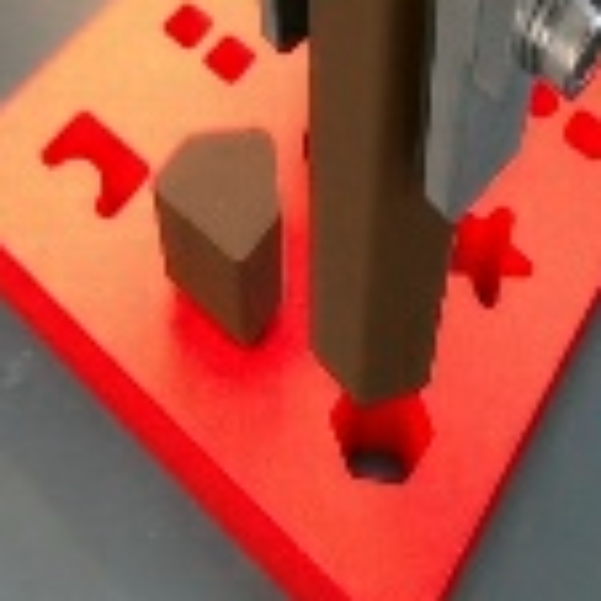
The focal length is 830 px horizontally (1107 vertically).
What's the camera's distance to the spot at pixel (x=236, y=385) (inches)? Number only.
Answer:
11.8
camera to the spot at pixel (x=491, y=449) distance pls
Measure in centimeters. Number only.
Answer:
28.8
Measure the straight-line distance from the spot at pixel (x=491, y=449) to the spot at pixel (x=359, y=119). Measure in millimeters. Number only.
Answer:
167
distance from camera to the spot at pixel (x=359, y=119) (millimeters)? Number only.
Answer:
145
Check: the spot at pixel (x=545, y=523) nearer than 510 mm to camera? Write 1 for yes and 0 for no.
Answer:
1
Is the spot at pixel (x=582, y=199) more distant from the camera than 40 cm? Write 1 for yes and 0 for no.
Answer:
0
